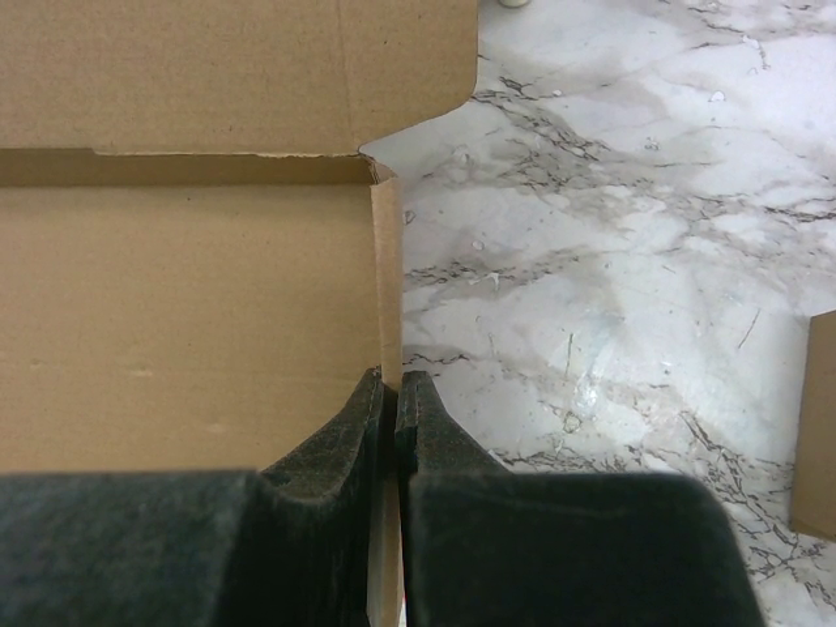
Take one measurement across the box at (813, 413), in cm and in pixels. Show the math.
Real span ≈ 9.4 cm
Edge pixels: (813, 318), (813, 534)
Apparent span = 534 - 318 = 216 px
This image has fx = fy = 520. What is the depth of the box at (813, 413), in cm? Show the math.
Depth = focal length · real span / apparent span = 520 · 9.4 / 216 = 22.6 cm
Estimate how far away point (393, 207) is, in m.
0.123
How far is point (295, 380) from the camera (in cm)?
16.7
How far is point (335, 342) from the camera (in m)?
0.163
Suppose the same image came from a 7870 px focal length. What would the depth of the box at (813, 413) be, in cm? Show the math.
Depth = focal length · real span / apparent span = 7870 · 9.4 / 216 = 342.5 cm
